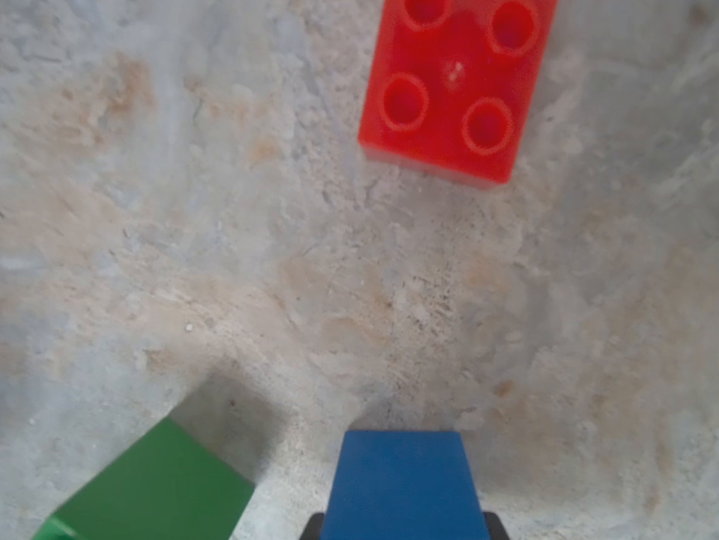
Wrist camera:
Checking point (157, 335) against the small blue brick at pixel (405, 500), the one with less depth is the small blue brick at pixel (405, 500).
Checking point (175, 488) against the red brick at pixel (459, 55), the one with less depth is the red brick at pixel (459, 55).
Checking point (644, 21) against point (121, 256), the one with less depth is point (644, 21).
The tilted green brick at pixel (135, 536) appears at a camera distance of 90 mm.
From where the picture was taken, point (254, 106) is about 103 mm away.
Point (343, 174) sits 103 mm from the camera.
